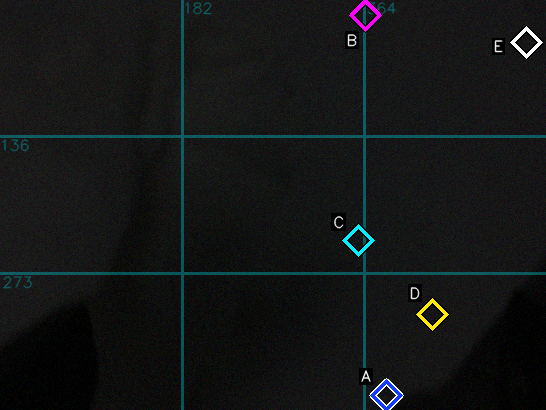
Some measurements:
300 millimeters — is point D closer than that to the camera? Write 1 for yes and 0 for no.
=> 0
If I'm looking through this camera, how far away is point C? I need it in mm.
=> 386 millimeters
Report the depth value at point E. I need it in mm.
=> 526 millimeters
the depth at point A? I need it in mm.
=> 370 millimeters
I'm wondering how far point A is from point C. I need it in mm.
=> 111 millimeters
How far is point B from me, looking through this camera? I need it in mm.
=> 437 millimeters
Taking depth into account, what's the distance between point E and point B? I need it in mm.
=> 197 millimeters
